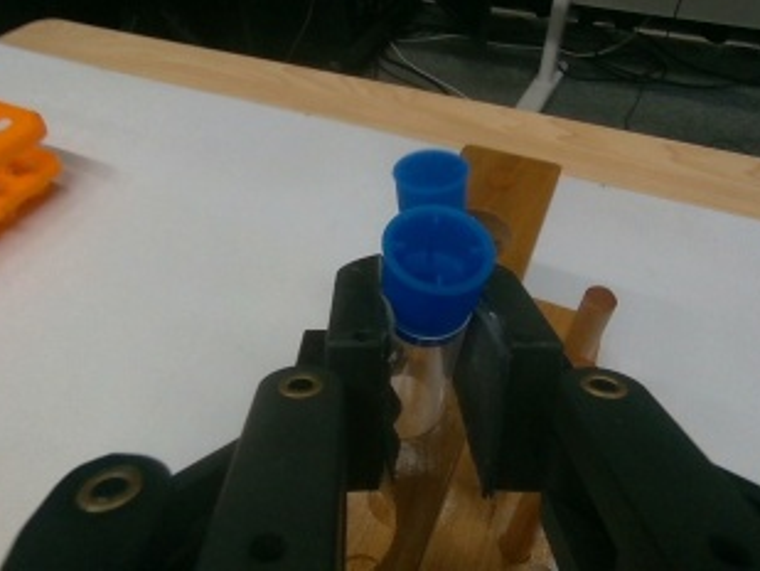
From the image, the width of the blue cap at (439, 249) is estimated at 1.5 centimetres.
